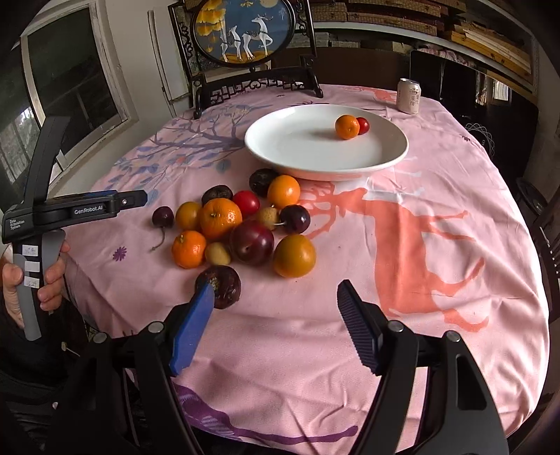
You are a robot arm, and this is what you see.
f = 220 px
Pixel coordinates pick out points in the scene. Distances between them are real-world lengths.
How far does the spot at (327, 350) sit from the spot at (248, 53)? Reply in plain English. The spot at (327, 350) lies at a distance from the spot at (248, 53) of about 70.7 cm.
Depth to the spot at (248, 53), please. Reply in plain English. The depth at the spot at (248, 53) is 47.9 cm.
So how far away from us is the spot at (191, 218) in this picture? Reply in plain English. The spot at (191, 218) sits 21.8 cm from the camera.
